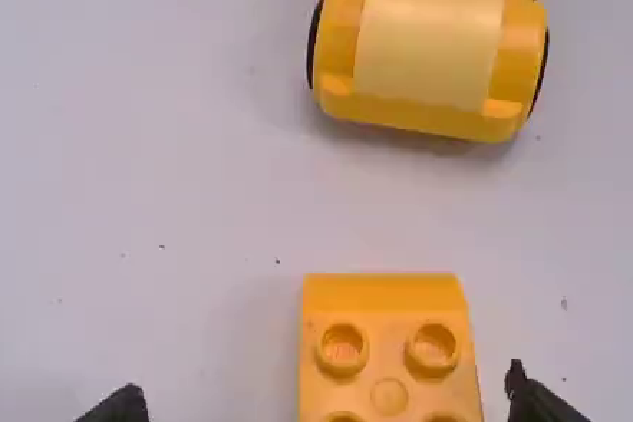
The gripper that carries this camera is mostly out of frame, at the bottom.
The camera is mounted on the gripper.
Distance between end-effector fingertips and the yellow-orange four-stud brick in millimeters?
11

